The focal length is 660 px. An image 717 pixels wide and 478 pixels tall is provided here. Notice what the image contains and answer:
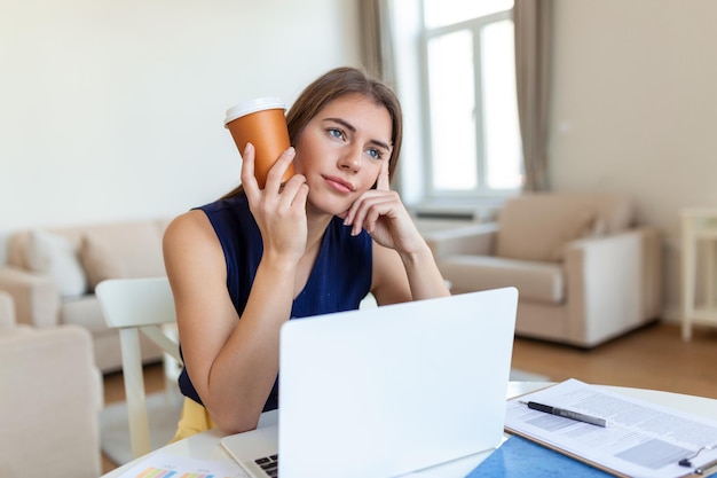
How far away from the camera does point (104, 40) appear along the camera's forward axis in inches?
180

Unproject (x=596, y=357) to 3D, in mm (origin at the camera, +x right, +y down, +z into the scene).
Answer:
(1242, 616, 3473)

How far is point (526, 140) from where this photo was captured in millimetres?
4734

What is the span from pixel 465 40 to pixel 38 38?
3.17 metres

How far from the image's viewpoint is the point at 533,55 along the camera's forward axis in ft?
15.0

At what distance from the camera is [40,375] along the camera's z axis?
6.35 ft

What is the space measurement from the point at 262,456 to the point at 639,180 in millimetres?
3936

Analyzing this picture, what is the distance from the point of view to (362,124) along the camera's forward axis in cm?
109

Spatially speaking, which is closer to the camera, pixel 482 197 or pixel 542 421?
pixel 542 421

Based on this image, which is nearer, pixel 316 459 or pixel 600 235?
pixel 316 459

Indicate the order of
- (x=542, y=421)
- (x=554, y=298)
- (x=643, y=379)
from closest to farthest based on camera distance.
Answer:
1. (x=542, y=421)
2. (x=643, y=379)
3. (x=554, y=298)

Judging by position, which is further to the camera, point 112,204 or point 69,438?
point 112,204

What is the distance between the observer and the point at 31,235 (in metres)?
3.90

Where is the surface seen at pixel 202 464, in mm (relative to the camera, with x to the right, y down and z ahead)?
(-196, 283, 834)

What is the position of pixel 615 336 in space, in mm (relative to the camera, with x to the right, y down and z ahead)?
(1478, 560, 3820)

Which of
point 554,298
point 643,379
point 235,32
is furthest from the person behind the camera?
point 235,32

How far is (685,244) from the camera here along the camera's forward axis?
3.65 m

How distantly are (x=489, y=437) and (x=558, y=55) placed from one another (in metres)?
4.21

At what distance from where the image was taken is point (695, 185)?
3.94m

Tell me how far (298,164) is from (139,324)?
48 cm

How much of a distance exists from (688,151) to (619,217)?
553 millimetres

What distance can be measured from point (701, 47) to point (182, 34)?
351 centimetres

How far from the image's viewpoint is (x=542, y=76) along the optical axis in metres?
4.60
